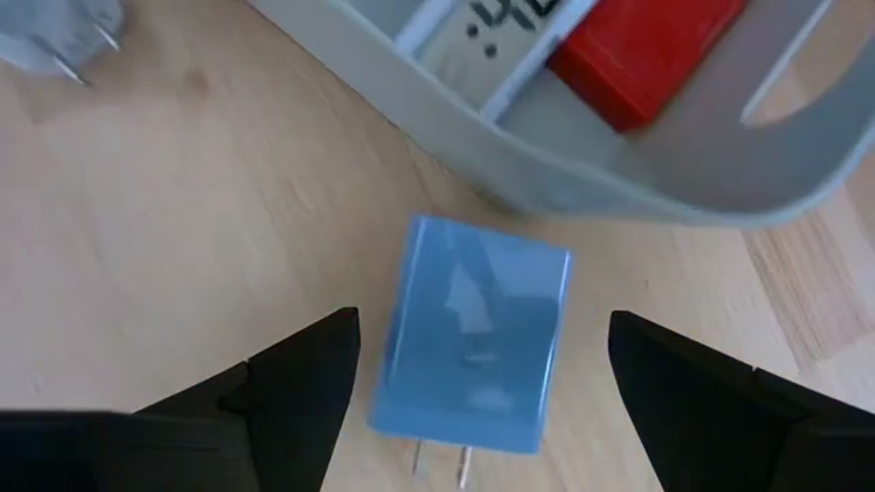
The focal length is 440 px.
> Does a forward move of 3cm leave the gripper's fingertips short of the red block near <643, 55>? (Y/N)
Y.
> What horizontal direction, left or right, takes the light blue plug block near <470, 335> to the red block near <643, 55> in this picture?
Right.
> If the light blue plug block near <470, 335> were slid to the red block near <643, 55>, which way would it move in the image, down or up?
Up.
